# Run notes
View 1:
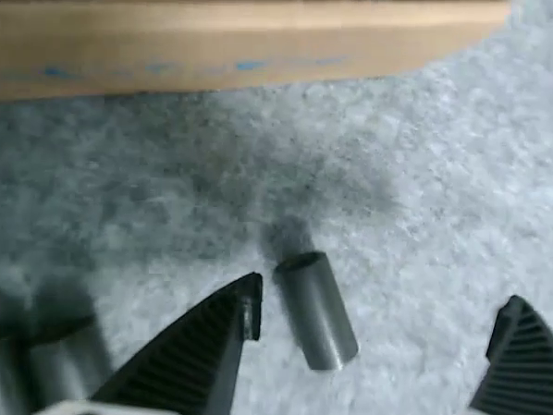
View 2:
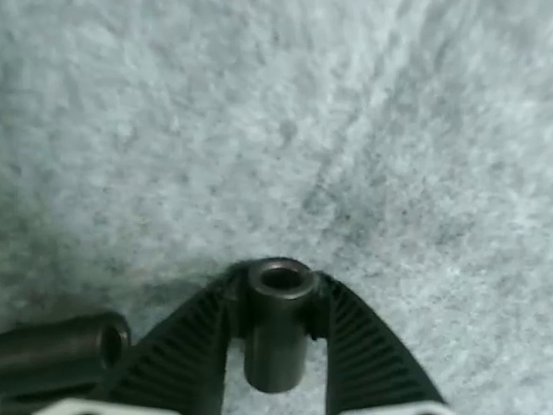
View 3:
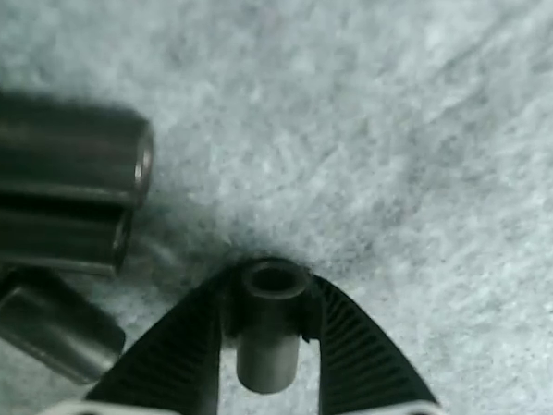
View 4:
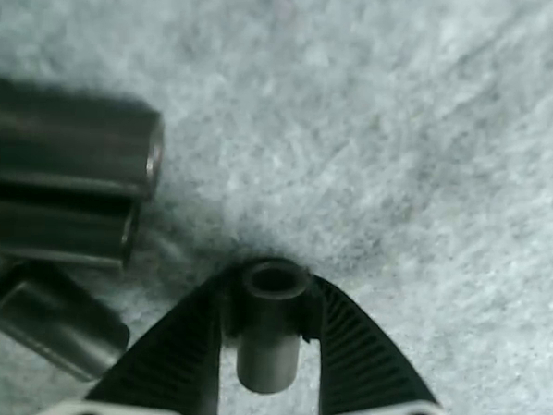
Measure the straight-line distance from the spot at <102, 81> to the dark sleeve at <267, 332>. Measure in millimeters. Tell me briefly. roughly 67 mm
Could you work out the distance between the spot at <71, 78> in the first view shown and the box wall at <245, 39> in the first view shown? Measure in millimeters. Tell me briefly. That's roughly 47 mm.
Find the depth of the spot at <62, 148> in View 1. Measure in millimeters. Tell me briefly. It's about 123 mm away.
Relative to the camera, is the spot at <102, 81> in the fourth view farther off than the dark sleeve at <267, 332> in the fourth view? no
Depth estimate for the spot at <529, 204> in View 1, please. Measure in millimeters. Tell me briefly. The camera is 163 mm from the spot at <529, 204> in View 1.
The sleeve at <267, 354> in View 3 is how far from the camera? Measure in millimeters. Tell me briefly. 108 mm, roughly.
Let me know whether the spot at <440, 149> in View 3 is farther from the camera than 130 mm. no
